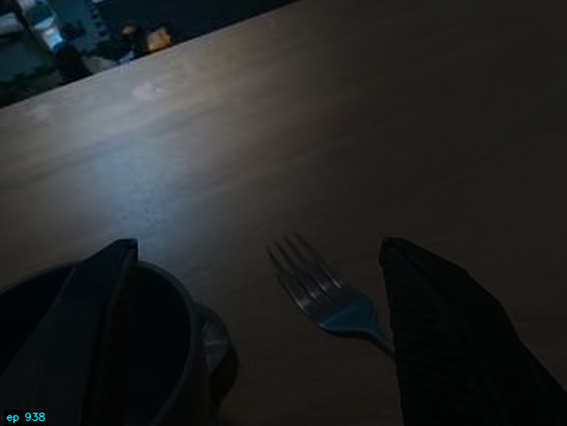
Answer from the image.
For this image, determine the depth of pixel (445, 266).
I'd estimate 98 mm.
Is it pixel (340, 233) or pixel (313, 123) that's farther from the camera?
Pixel (313, 123) is the more distant one.
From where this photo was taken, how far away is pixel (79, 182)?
It's 430 mm away.
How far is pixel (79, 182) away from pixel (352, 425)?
Approximately 264 mm.
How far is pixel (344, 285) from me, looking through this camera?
That's 295 mm.
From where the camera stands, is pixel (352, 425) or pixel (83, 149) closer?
Closer: pixel (352, 425)
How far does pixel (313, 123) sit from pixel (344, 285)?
Around 159 mm.
